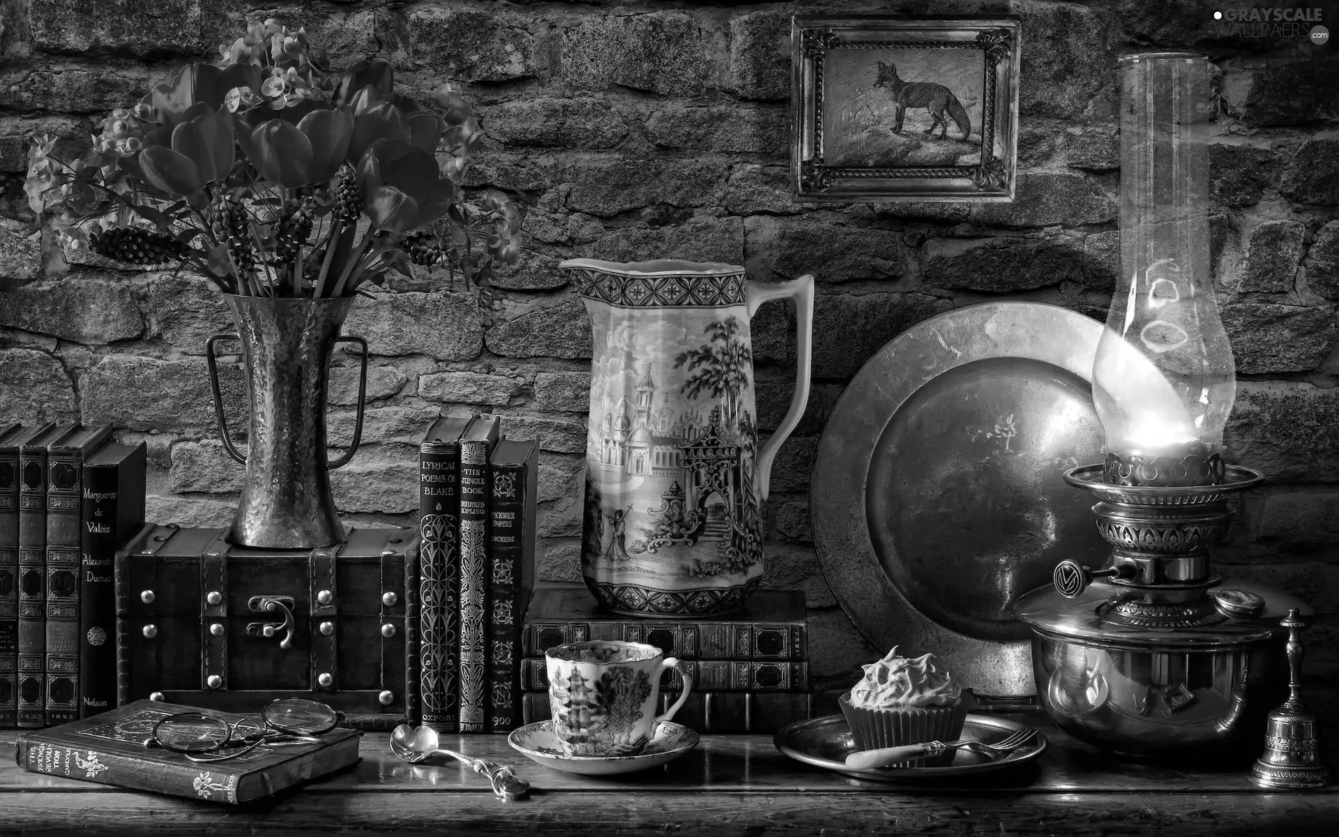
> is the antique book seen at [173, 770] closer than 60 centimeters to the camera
no
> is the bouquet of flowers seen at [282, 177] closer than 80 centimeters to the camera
no
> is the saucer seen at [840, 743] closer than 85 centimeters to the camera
no
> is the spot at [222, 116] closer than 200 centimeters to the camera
yes
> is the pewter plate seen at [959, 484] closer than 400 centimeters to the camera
yes
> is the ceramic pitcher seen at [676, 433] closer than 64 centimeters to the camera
no
